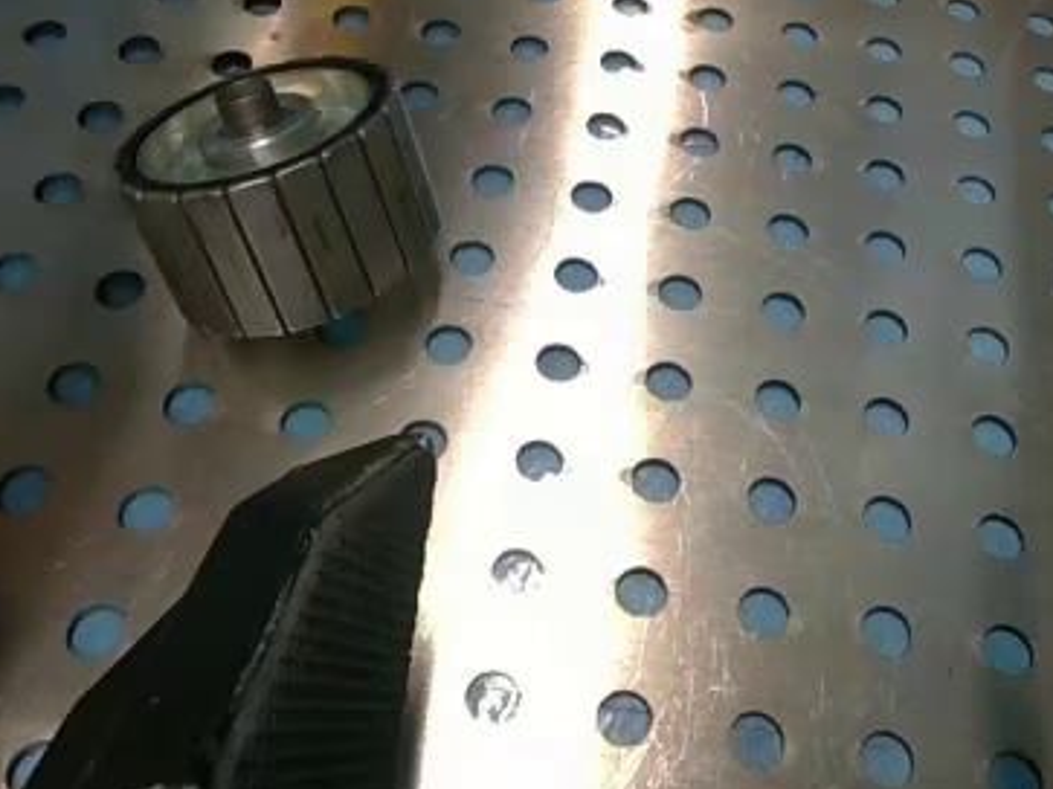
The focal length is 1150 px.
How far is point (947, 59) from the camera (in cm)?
19.5
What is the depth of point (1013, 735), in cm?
12.7
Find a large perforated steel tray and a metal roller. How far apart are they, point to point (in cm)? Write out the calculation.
Large perforated steel tray: pixel (810, 13), depth: about 19.7 cm
Metal roller: pixel (277, 187), depth: about 12.7 cm
Gap across the image: about 7.9 cm
Depth gap = 19.7 - 12.7 = 7.0 cm
Total distance = sqrt(gap across the image^2 + depth gap^2) = sqrt(7.9^2 + 7.0^2) = 10.6 cm
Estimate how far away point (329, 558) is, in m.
0.078
